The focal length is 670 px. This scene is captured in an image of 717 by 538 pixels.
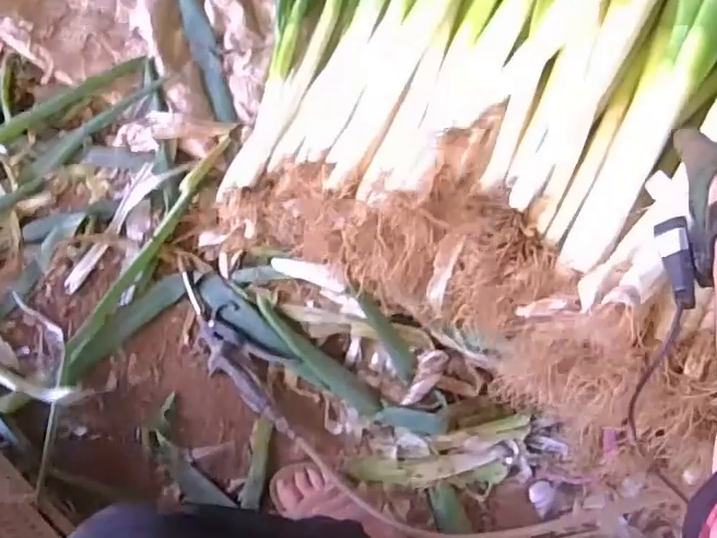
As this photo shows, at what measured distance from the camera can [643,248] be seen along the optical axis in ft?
1.92

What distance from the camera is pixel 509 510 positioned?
843 mm

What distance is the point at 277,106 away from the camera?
0.96 meters

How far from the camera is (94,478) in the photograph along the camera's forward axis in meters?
0.88

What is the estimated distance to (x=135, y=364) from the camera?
0.91m

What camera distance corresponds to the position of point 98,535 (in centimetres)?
46.2

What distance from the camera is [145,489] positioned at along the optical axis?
0.86 m

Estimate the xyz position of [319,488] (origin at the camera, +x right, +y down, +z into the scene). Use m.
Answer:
(-0.051, 0.277, 0.822)

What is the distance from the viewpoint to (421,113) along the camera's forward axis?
2.530 feet

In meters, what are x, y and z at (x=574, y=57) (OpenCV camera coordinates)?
(0.225, -0.234, 0.672)

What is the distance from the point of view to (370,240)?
29.27 inches
